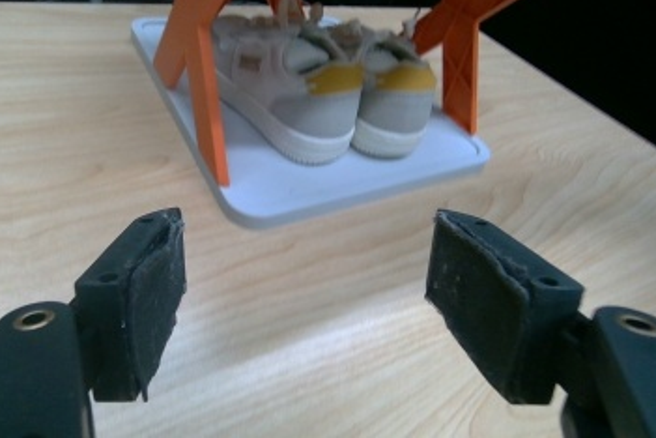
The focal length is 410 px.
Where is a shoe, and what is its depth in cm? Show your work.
Location: (290, 77)
Opposite edges: (248, 120), (325, 36)
Size in the image = sqrt((325 - 248)^2 + (120 - 36)^2) = 114 px
True size: about 7.9 cm
Depth = focal length * true size / size in the image = 410 * 7.9 / 114 = 28.4 cm
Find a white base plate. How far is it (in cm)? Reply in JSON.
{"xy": [281, 191], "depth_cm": 26.5}
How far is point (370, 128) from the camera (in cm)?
29.0
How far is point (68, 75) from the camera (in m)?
0.315
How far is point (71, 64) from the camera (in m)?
0.327
